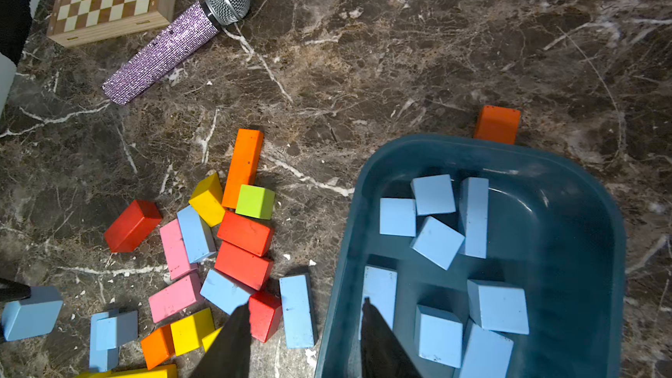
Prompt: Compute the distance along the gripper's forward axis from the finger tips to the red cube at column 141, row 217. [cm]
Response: Roughly 19.1 cm.

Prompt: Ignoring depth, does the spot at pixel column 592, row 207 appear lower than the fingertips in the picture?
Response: No.

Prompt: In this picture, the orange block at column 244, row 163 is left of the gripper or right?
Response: Left.

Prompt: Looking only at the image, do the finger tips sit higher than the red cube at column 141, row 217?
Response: No.

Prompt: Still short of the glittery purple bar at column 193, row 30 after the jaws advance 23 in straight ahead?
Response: No.

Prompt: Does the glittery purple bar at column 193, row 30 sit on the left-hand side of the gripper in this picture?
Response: Yes.

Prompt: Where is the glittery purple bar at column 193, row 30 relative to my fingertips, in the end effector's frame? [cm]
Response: Left by 14.7 cm, then up by 8.7 cm, then forward by 31.9 cm.

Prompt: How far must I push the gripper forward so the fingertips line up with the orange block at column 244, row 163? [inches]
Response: Roughly 8.3 in.

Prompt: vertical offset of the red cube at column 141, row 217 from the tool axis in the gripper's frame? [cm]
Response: Down by 10.1 cm.

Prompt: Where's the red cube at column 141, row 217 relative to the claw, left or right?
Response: Left.

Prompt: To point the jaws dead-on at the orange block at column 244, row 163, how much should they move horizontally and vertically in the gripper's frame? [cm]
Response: Left by 6.9 cm, then down by 4.2 cm.

